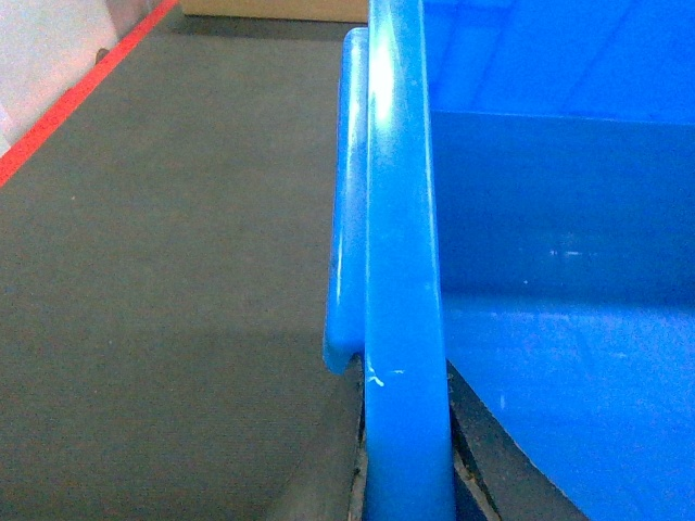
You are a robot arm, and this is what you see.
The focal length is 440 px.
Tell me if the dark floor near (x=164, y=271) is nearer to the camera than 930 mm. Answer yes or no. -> yes
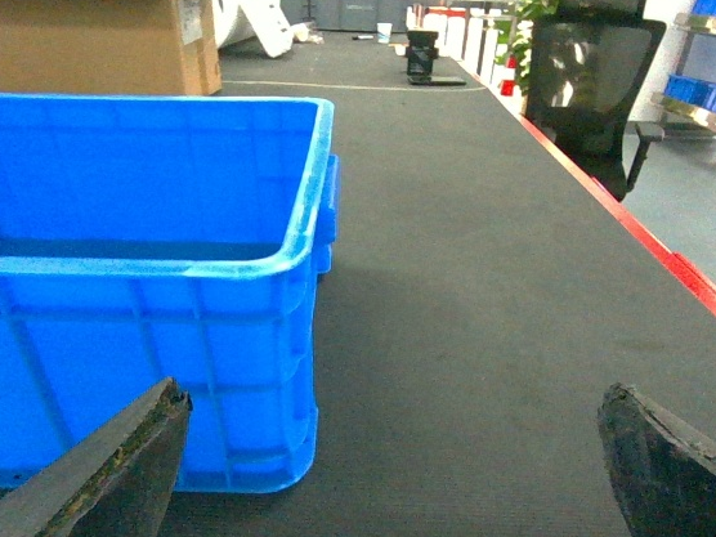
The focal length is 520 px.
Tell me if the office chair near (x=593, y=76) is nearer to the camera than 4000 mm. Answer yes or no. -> yes
